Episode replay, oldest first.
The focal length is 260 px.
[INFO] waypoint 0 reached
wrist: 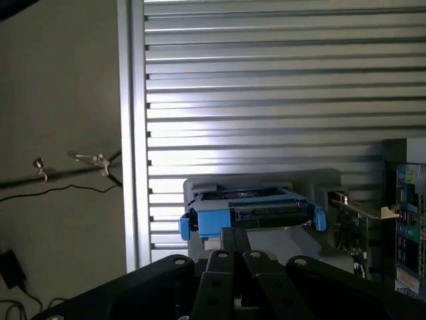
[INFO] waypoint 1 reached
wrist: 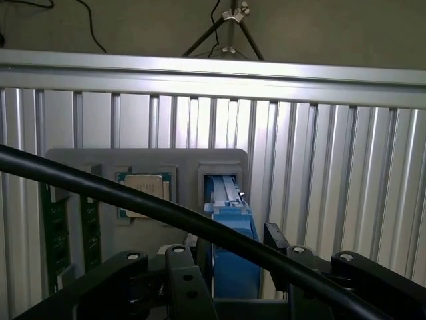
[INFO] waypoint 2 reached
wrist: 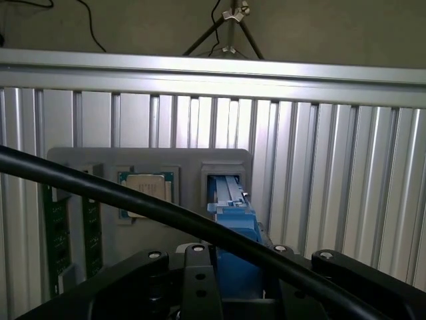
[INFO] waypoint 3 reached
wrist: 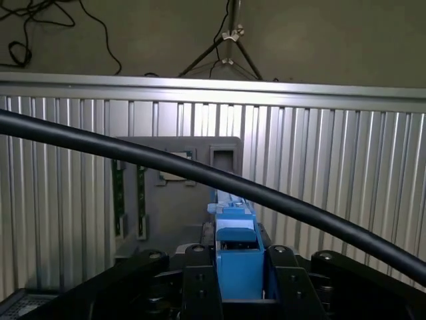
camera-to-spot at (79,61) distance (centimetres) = 124.0
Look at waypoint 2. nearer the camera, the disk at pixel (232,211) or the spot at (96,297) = spot at (96,297)
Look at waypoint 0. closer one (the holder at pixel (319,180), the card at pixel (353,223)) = card
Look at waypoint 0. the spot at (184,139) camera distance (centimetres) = 36.8
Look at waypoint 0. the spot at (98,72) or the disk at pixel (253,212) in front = disk at pixel (253,212)
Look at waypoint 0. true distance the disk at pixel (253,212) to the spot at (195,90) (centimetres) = 21.6
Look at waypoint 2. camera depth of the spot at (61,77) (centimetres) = 26.1
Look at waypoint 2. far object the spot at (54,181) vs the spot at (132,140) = spot at (132,140)
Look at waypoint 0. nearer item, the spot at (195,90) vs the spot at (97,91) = spot at (195,90)
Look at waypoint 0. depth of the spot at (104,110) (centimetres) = 127.9
